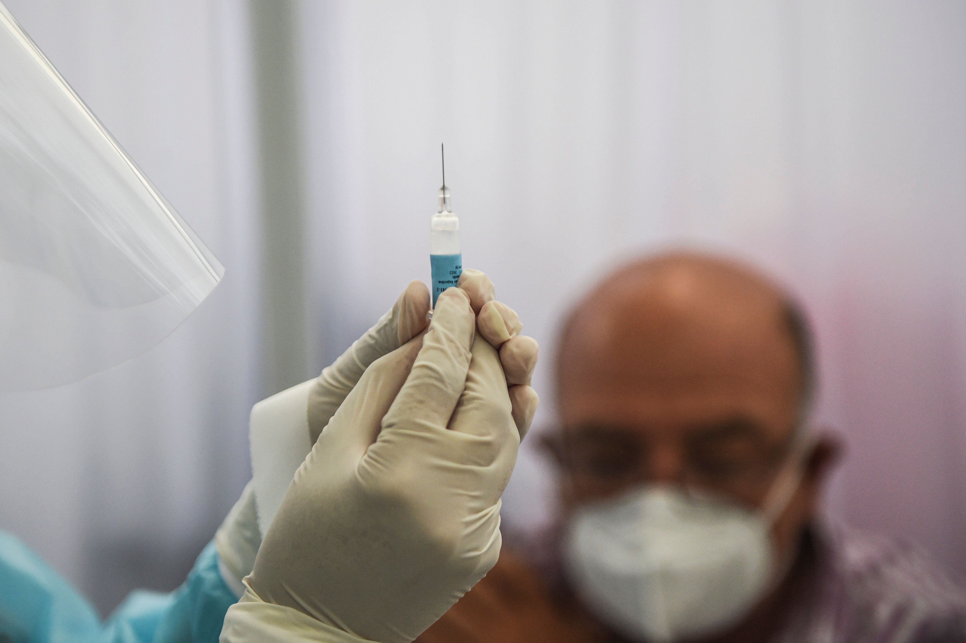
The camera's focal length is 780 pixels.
(1) which of the syringe and the eyeglasses does the camera see from farther away
a. the eyeglasses b. the syringe
Solution: a. the eyeglasses
(2) Before I do anything, I need to know how wide the syringe is.
a. 0.9 inches b. 1.9 inches c. 3.9 inches d. 0.4 inches
Solution: d. 0.4 inches
(3) What is the maximum extent of the eyeglasses?
a. 7.7 inches b. 5.2 inches c. 11.3 inches
Solution: b. 5.2 inches
(4) What is the true 3D distance from the eyeglasses at pixel 684,456 to the syringe at pixel 444,241?
a. 44.0 inches b. 20.2 inches c. 9.3 inches
Solution: c. 9.3 inches
